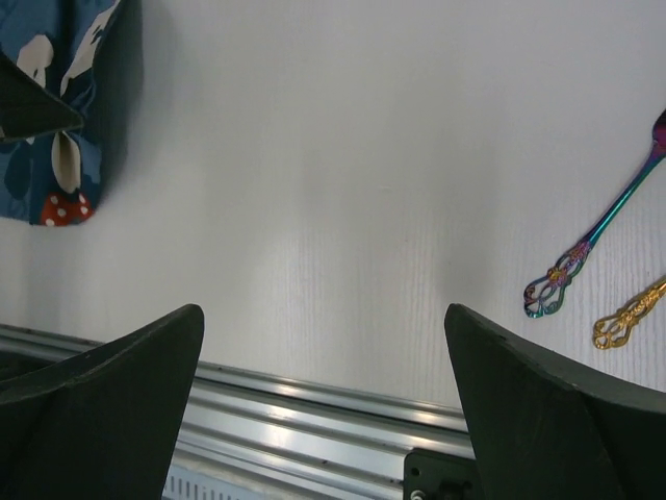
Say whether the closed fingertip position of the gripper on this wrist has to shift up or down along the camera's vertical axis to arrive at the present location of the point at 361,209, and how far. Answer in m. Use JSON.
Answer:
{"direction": "up", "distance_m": 0.057}

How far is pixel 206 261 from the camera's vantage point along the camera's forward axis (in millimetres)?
417

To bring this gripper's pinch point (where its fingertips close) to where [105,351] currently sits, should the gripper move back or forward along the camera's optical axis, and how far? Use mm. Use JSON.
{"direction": "back", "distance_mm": 54}

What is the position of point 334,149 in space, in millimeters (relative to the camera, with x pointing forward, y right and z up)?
(357, 1, 91)

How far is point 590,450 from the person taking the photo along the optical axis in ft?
0.22

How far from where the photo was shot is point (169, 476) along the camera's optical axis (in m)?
0.44

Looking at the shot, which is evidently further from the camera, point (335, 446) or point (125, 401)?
point (335, 446)

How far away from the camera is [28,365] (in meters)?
0.54

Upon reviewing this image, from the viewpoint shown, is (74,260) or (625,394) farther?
(74,260)

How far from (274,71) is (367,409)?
320 millimetres

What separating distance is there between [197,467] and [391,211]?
33.6cm

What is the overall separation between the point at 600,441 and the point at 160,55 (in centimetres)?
50.7

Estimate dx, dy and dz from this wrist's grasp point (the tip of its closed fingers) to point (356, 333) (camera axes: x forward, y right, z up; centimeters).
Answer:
(20.2, 2.4, -4.9)

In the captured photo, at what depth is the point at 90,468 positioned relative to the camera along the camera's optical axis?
0.08 meters

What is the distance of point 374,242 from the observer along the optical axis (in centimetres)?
34.3

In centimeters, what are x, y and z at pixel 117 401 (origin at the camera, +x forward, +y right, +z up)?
(8.8, -4.7, -3.2)

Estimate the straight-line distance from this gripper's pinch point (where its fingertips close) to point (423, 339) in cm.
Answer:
20.1

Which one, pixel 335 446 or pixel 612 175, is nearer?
pixel 612 175

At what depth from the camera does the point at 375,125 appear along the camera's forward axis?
341mm

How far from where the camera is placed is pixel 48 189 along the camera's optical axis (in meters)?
0.48

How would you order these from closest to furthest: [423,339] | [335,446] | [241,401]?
[423,339] → [335,446] → [241,401]

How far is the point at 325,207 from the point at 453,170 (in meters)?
0.11

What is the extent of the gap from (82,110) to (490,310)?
1.545ft

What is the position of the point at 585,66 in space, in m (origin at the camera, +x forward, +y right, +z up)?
(0.280, 0.175, 0.130)

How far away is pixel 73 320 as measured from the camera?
513mm

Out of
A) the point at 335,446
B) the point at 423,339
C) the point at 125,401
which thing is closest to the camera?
the point at 125,401

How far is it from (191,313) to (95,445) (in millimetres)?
59
